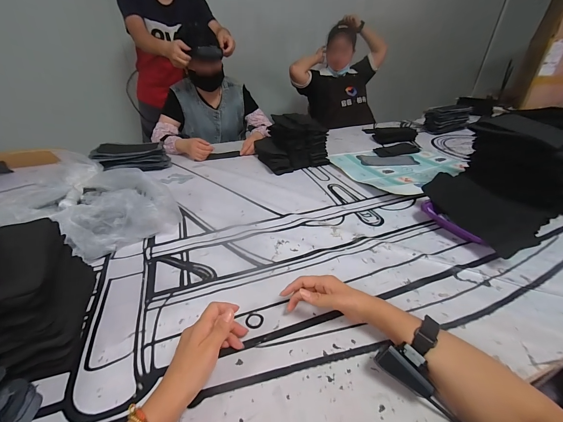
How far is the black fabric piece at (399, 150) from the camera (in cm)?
104.0
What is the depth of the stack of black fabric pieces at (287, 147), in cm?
98.7
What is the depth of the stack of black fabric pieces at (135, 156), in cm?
91.6
